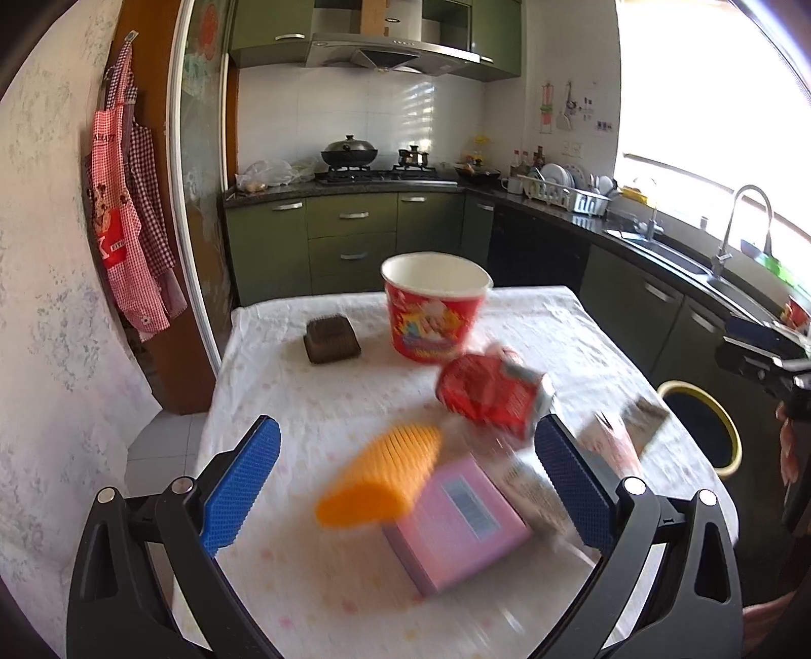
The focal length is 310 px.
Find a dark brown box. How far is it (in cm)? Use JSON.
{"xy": [331, 338], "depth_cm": 39.0}
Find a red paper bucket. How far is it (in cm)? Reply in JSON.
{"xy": [435, 313], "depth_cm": 34.9}
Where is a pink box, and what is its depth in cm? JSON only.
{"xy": [456, 517], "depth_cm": 17.9}
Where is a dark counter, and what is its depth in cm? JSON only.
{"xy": [580, 221], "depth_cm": 101.2}
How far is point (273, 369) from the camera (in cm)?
36.2
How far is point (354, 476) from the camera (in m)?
0.158
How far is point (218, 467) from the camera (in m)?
0.073
